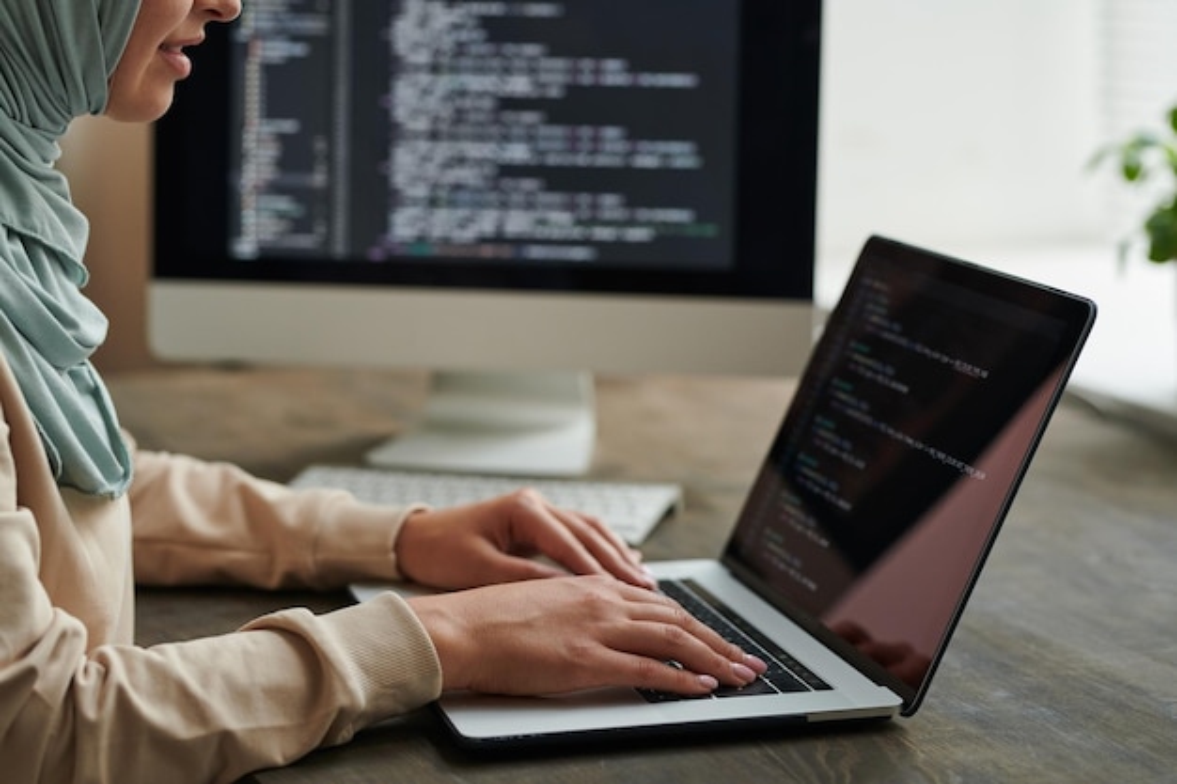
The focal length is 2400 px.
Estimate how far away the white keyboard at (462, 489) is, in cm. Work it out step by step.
Opposite edges: (291, 484), (677, 506)
Physical span ≈ 28.0 cm
Span in the image = √((677 − 291)² + (506 − 484)²) = 387 px
Distance = focal length × physical span ÷ span in the image = 2400 × 28.0 ÷ 387 = 173.6 cm
